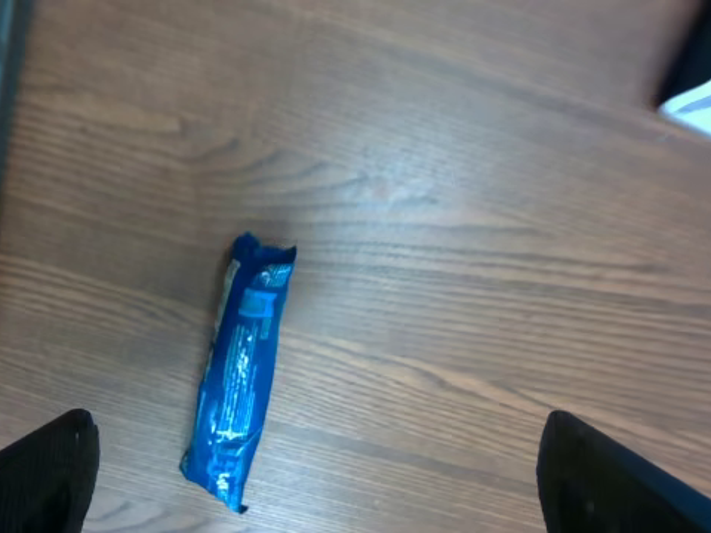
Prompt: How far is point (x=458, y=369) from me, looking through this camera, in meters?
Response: 0.375 m.

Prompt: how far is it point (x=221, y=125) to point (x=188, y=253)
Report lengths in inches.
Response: 3.6 in.

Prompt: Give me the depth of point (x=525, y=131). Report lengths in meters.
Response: 0.356 m.

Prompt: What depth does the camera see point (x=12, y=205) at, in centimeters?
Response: 30.7 cm.

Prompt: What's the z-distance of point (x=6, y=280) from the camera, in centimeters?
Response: 31.4 cm.

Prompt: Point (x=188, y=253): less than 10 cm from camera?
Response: No.

